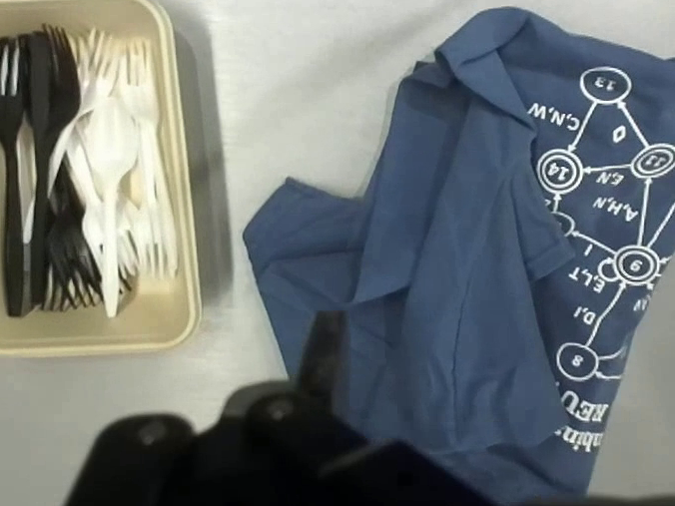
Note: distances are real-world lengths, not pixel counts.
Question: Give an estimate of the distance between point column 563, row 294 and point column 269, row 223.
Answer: 20.4 centimeters or so.

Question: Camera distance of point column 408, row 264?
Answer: About 47.4 centimeters.

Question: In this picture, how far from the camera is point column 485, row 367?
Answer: Somewhere near 48.4 centimeters.

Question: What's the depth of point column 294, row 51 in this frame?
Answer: Its depth is about 48.2 centimeters.

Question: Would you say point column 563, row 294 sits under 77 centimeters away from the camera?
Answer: yes

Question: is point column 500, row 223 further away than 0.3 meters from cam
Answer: yes

